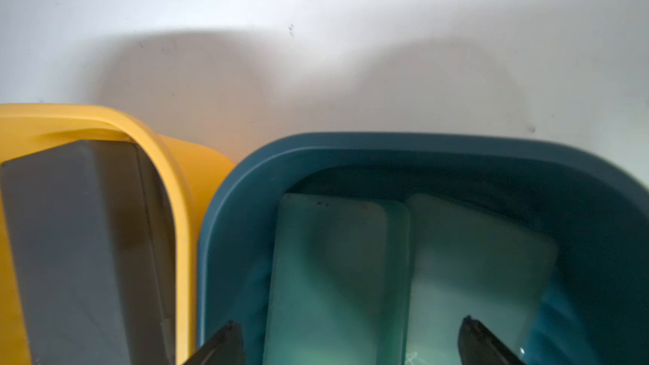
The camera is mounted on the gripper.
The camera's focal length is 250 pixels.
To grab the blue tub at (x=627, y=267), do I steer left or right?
right

